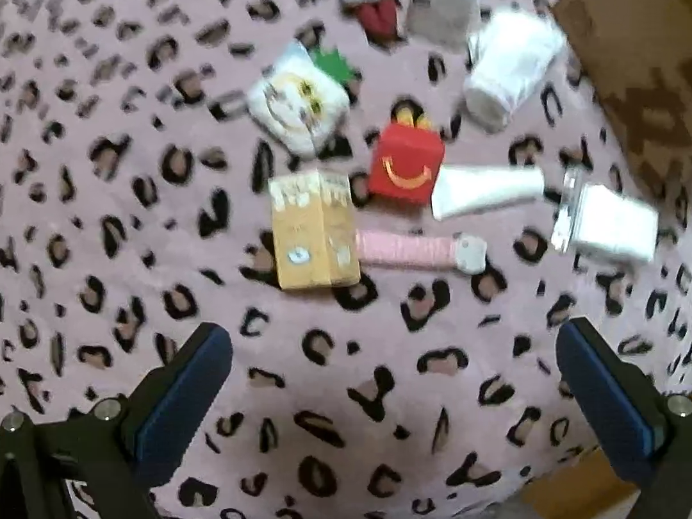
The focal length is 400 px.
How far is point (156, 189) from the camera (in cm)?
30.9
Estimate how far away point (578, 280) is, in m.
0.364
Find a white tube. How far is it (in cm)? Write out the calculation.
Pixel: (489, 191)
Edges: (481, 166), (491, 209)
Apparent size = √((491 - 481)² + (209 - 166)²) = 44 px
True size ≈ 4.0 cm
Depth = focal length · true size / apparent size = 400 · 4.0 / 44 = 36.4 cm
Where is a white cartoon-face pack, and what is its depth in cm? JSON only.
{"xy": [300, 104], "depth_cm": 32.1}
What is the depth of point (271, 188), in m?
0.313
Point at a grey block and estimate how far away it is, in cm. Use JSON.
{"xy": [444, 2], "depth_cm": 34.5}
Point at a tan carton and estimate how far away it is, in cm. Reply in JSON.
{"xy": [313, 232], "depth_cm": 29.7}
